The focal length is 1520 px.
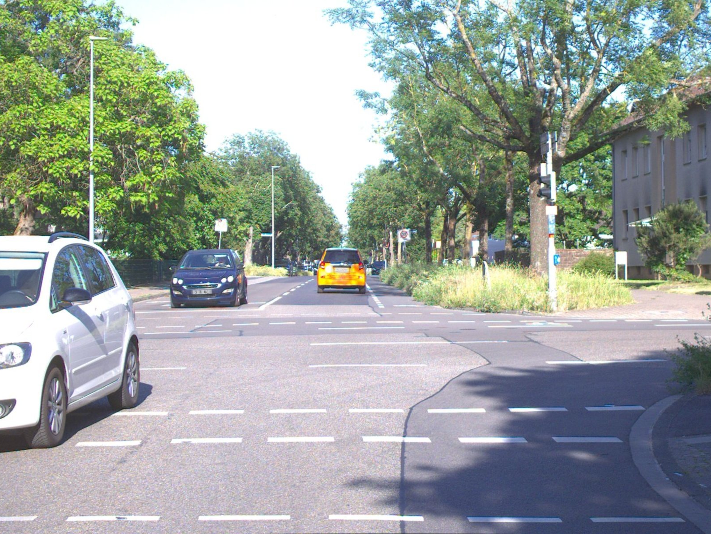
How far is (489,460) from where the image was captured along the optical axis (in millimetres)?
10526

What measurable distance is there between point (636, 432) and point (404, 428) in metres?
1.84

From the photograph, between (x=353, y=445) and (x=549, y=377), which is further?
(x=549, y=377)

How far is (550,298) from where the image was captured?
1304 inches

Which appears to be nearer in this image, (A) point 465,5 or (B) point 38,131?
(A) point 465,5

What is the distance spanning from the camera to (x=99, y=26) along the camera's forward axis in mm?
54908

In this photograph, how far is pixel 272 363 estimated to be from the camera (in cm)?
1916

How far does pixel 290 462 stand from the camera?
413 inches

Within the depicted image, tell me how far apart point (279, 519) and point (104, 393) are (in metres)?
4.37

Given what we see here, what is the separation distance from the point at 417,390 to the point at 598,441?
13.4 ft

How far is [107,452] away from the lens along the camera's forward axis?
36.3 feet

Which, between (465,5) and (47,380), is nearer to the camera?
(47,380)

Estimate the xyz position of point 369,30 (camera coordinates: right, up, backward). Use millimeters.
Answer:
(367, 6024, -38998)

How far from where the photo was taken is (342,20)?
3886 cm

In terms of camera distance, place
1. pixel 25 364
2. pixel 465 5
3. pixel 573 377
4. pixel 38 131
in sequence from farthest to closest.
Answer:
1. pixel 38 131
2. pixel 465 5
3. pixel 573 377
4. pixel 25 364

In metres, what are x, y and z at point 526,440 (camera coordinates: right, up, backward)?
(1.29, -1.30, -11.48)

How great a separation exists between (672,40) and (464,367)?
21.2m

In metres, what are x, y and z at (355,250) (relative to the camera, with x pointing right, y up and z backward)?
(-0.01, 0.55, -52.04)

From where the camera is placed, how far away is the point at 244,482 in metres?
9.58

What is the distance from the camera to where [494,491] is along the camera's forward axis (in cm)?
921

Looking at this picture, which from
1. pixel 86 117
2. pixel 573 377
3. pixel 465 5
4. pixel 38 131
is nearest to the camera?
pixel 573 377

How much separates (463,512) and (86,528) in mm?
2100

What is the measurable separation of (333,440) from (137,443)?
1.48m
